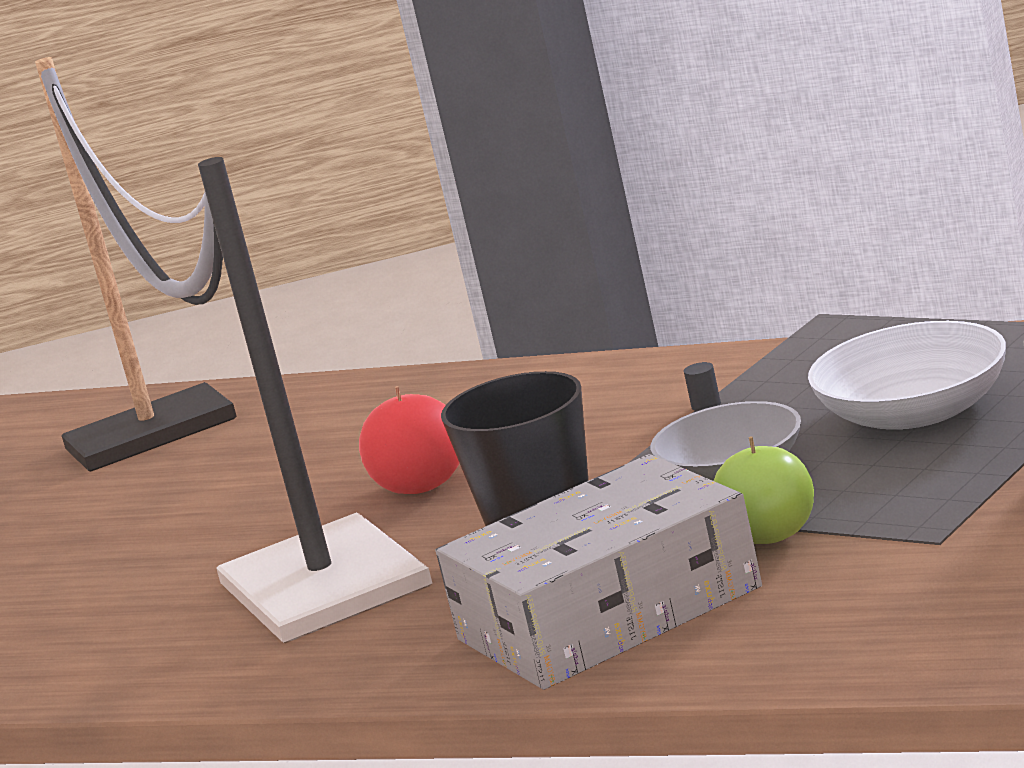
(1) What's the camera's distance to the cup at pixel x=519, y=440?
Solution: About 179 centimeters
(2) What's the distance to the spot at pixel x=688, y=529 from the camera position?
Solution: About 169 centimeters
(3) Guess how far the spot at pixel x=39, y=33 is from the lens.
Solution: About 524 centimeters
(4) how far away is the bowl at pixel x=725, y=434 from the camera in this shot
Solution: About 192 centimeters
